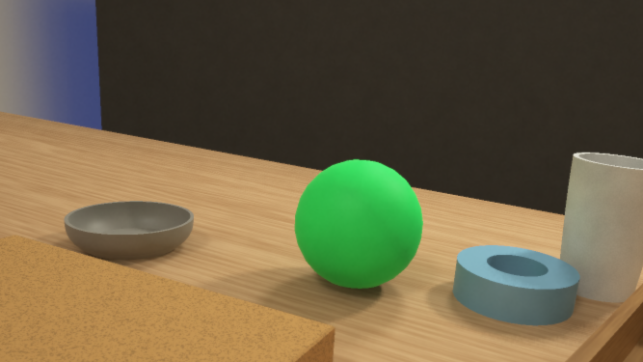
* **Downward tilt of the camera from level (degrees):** 12
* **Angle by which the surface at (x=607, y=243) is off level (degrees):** 87
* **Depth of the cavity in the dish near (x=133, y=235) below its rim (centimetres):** 1.5
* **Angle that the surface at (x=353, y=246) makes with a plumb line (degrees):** 0
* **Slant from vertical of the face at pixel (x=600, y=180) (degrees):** 1
